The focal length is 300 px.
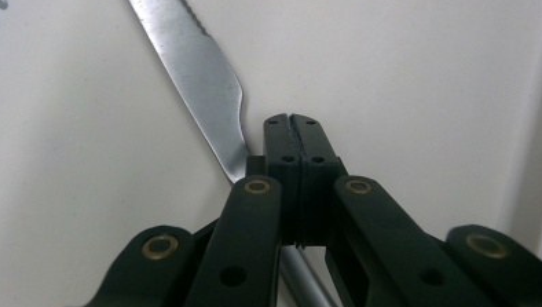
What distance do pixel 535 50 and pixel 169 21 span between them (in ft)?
0.491

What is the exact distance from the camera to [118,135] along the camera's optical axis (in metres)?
0.104

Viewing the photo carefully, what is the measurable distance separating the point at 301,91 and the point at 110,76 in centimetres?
6.9

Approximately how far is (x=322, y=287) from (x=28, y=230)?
3.90 inches

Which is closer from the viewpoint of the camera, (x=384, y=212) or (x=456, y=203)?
(x=384, y=212)

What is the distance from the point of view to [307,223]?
8.1cm

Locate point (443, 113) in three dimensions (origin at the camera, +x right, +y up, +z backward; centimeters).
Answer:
(6.9, 1.6, -11.9)

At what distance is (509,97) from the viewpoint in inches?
4.83

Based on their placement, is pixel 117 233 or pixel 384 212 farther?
pixel 117 233

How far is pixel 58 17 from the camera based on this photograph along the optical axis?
0.104 m

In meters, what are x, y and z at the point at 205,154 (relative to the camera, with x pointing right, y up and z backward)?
(-0.023, 0.000, -0.107)

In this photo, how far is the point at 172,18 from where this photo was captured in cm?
10.9

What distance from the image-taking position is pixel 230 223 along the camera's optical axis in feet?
0.198

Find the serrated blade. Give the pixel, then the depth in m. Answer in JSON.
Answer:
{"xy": [198, 76], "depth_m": 0.108}

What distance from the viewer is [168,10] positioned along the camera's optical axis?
0.357 feet

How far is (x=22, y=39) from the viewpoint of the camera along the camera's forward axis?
0.102 metres

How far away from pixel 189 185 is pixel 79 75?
0.180ft
